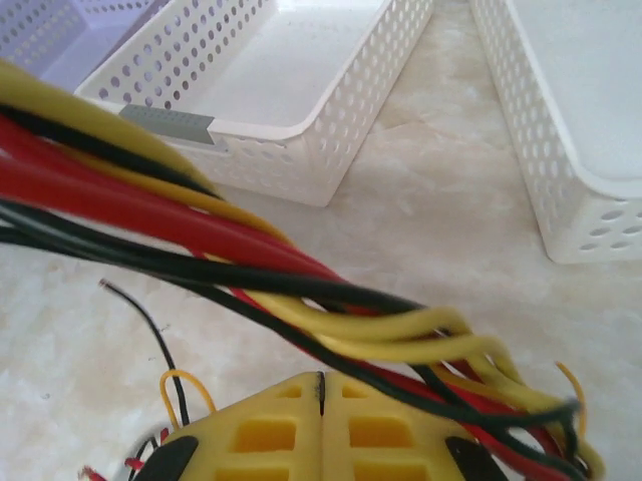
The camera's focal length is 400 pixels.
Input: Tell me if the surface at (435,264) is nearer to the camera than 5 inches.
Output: No
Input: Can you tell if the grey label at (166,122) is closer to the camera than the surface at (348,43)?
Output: Yes
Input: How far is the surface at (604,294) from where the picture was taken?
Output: 8.5 inches
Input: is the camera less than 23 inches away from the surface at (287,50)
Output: Yes
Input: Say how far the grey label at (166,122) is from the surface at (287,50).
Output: 8.5 inches
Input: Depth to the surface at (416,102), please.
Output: 13.1 inches
